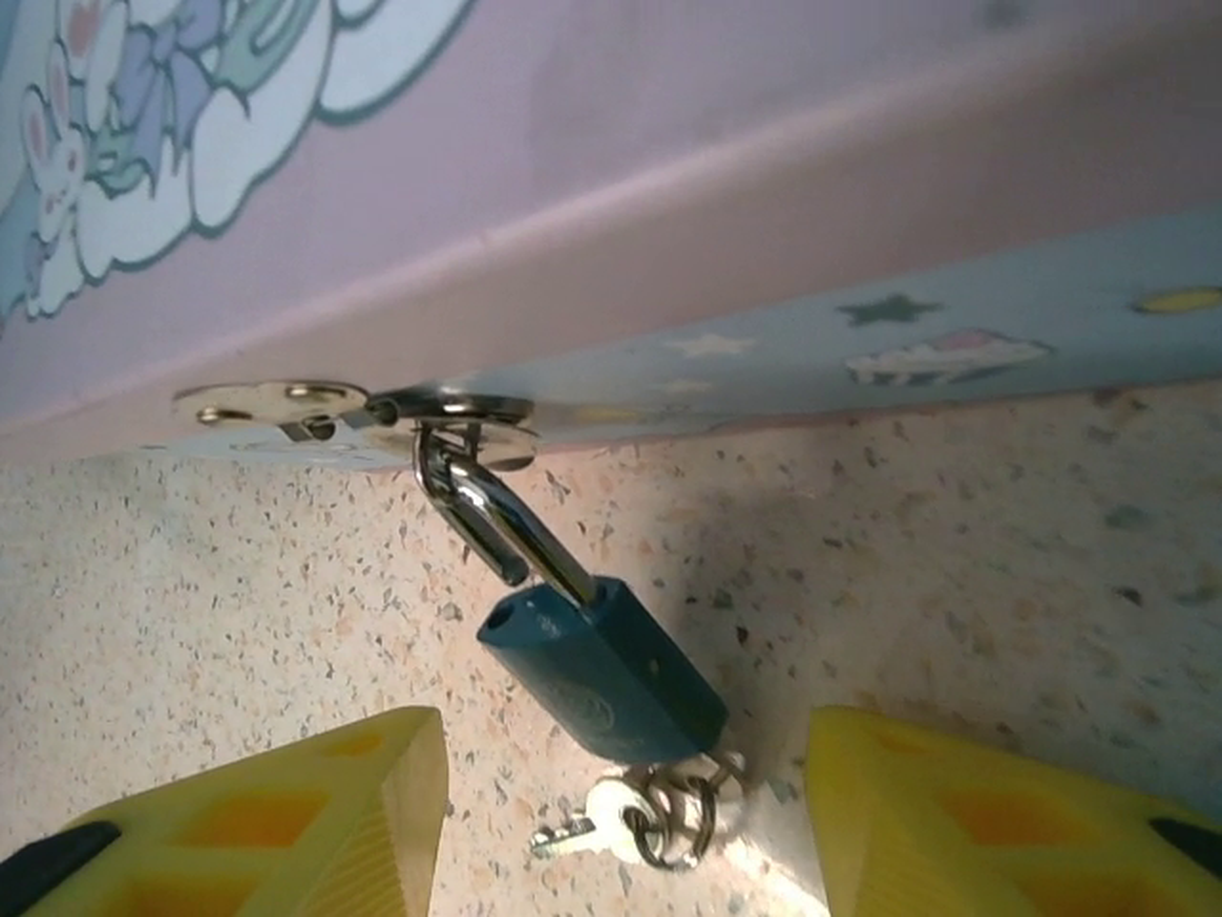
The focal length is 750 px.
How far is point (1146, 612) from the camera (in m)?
0.078
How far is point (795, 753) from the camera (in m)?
0.100
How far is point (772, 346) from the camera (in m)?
0.061
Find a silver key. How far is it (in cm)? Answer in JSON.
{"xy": [596, 830], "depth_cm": 11.5}
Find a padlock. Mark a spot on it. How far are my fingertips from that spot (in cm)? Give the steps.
Where the fingertips would meet: pixel (624, 744), depth ≈ 9.3 cm
Padlock: pixel (604, 669), depth ≈ 8.8 cm
Ahead = object depth − fingertip depth = 8.8 − 9.3 = -0.5 cm
Right of the fingertips ≈ -0.3 cm
Down from the fingertips ≈ -1.1 cm
Straight-line distance = √(ahead² + right² + down²) = √((-0.5)² + (-0.3)² + (-1.1)²) = 1.2 cm
